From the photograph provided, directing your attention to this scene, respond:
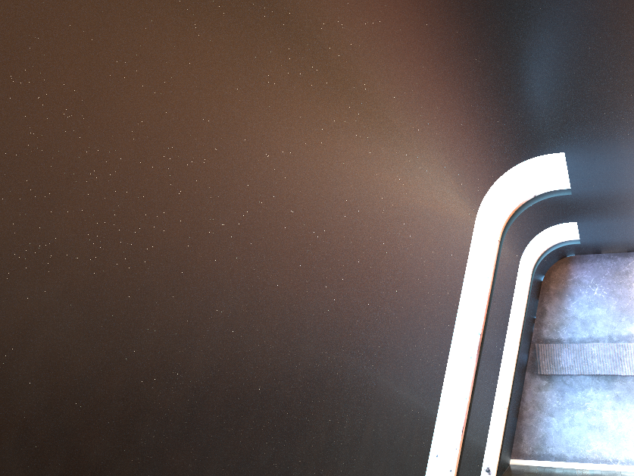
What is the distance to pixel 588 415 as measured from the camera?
10210 millimetres

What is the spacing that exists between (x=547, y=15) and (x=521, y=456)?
9.07 m

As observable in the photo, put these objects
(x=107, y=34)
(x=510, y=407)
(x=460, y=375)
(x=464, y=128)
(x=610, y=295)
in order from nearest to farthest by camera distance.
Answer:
(x=107, y=34) < (x=464, y=128) < (x=460, y=375) < (x=510, y=407) < (x=610, y=295)

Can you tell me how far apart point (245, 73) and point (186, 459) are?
1.03m

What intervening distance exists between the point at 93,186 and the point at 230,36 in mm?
555

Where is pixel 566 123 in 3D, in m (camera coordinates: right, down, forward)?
(1.55, -0.71, 4.09)

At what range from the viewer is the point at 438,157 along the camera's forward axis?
3578 mm

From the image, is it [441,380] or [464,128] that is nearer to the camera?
[464,128]

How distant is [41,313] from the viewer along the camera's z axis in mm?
1254

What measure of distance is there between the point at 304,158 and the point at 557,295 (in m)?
9.33

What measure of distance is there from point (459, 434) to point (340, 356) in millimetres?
3676

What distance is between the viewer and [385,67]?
255 centimetres

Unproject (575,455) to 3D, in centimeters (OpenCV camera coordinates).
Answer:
(376, 313, 1022)

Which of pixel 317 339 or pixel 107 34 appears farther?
pixel 317 339

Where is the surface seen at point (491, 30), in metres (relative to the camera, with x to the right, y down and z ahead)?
(0.76, -0.89, 2.81)

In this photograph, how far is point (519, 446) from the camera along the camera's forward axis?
1051 centimetres

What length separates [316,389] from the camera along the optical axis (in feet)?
8.56

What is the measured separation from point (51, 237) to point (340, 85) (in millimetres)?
1299

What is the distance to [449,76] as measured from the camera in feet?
9.99

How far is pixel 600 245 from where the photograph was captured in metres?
9.30

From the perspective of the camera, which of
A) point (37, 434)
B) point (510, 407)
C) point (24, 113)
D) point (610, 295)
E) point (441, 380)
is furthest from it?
point (610, 295)

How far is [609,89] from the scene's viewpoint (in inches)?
139
